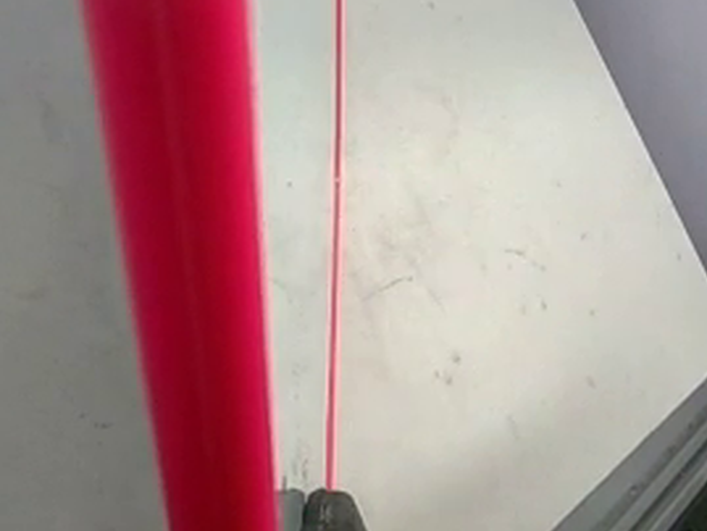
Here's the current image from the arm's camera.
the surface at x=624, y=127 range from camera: 77.9 cm
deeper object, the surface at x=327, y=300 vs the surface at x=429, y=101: the surface at x=429, y=101
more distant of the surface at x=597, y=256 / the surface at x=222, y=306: the surface at x=597, y=256
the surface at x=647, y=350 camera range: 68.9 cm
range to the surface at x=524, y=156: 66.5 cm
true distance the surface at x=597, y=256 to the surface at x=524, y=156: 8.4 cm
